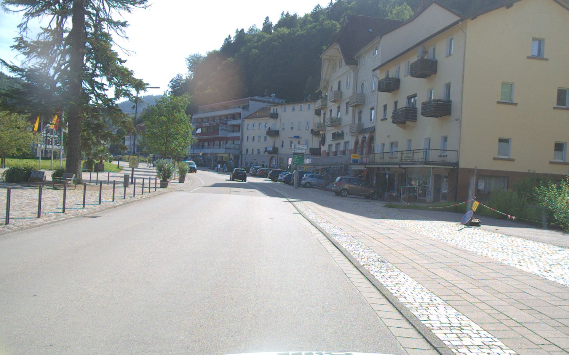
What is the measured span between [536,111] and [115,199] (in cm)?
2862

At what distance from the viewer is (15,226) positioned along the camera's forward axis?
39.9ft

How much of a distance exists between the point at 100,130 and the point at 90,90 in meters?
3.14

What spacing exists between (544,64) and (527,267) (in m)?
30.3

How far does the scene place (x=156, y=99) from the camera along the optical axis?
3949 centimetres

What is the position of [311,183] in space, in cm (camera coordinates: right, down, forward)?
(241, 97, 5249)

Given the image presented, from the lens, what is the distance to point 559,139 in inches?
1347

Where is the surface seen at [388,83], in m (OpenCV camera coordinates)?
(9.12, -7.96, 43.84)

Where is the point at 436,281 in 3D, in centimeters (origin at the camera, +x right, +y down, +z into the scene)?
(222, 155, 724)

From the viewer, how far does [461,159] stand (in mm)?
32496

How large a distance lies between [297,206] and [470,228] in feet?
36.6

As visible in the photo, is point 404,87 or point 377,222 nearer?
point 377,222

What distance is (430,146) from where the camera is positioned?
3722 centimetres

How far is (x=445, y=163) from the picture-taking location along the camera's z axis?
108ft

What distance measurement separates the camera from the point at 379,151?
4811 cm

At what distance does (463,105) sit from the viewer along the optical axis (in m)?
32.9

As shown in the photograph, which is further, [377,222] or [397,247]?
[377,222]

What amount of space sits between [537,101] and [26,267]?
114 ft

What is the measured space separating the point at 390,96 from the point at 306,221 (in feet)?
103

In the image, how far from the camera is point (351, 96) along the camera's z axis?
56.0 m

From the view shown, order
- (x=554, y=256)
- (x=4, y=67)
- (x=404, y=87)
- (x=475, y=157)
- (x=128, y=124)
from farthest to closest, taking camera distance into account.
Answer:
1. (x=404, y=87)
2. (x=475, y=157)
3. (x=128, y=124)
4. (x=4, y=67)
5. (x=554, y=256)

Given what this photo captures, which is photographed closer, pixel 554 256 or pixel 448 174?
pixel 554 256

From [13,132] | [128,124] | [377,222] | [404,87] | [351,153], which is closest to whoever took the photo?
[377,222]
